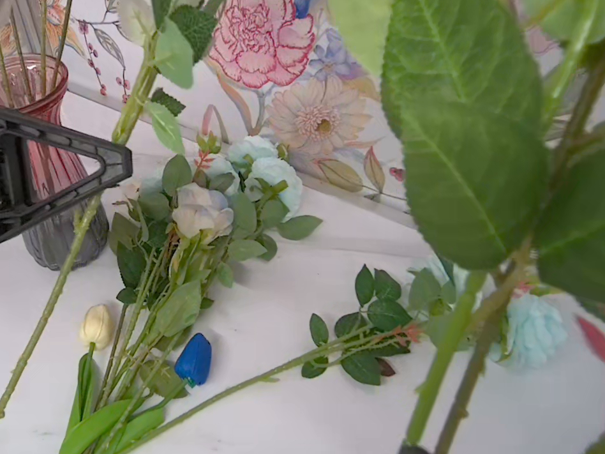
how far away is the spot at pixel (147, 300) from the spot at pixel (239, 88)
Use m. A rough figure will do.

0.32

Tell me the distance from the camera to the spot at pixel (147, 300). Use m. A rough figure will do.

0.44

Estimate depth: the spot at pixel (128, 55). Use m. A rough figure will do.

0.66

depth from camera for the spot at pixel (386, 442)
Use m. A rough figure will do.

0.41

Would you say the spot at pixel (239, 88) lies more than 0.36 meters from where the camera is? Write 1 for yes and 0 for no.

1

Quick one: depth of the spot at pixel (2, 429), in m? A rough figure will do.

0.34

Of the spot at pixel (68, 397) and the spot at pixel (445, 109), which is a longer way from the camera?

spot at pixel (68, 397)

